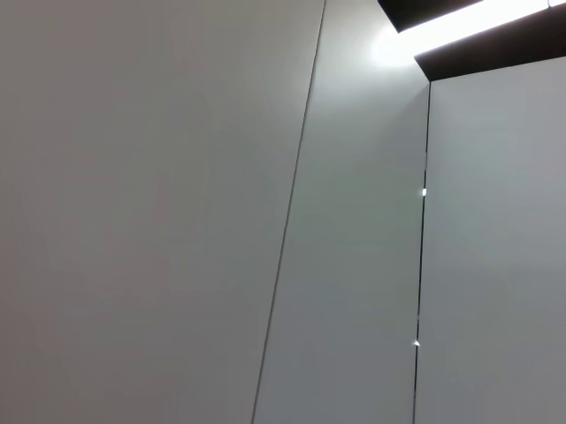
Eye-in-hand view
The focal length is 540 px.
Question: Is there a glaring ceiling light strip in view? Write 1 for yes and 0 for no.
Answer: 1

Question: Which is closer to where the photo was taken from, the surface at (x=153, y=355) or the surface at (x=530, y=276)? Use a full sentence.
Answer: In the comparison between the surface at (x=153, y=355) and the surface at (x=530, y=276), the closer to the camera is the surface at (x=153, y=355).

